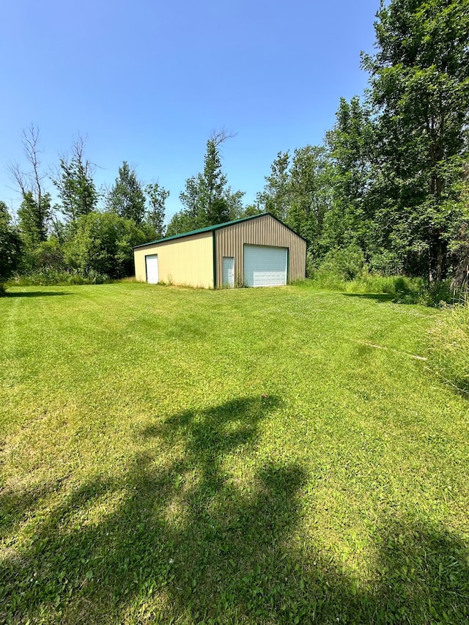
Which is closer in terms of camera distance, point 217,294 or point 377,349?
point 377,349

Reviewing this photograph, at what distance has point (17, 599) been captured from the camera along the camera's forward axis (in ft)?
3.56

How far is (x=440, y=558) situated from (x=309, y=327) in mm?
4130

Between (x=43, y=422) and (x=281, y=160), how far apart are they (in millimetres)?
32812

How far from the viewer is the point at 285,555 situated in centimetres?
127

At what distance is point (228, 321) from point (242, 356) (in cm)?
216

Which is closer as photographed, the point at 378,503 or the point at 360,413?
the point at 378,503

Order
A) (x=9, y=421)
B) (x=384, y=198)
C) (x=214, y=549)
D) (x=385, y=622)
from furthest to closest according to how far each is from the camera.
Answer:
(x=384, y=198)
(x=9, y=421)
(x=214, y=549)
(x=385, y=622)

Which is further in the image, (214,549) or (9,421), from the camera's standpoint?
(9,421)

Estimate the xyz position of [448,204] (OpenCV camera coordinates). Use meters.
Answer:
(5.65, -2.87, 6.69)

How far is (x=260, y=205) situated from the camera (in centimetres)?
3180

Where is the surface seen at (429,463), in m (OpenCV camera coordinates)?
(1.41, 1.09, 1.83)

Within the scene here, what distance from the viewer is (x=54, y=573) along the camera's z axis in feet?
3.91

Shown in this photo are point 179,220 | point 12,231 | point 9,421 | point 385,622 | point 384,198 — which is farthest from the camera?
point 179,220

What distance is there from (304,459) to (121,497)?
1263mm

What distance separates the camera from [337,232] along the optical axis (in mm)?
20500

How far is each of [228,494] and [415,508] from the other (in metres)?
1.12

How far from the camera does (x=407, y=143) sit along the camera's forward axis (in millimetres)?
7605

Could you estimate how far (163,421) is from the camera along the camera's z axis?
7.60 ft

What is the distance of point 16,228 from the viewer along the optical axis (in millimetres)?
10953

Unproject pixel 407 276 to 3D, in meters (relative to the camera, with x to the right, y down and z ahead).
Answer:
(7.57, -1.57, 11.05)

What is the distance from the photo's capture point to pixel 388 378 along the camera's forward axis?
3104mm

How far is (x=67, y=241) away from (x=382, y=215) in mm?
22681
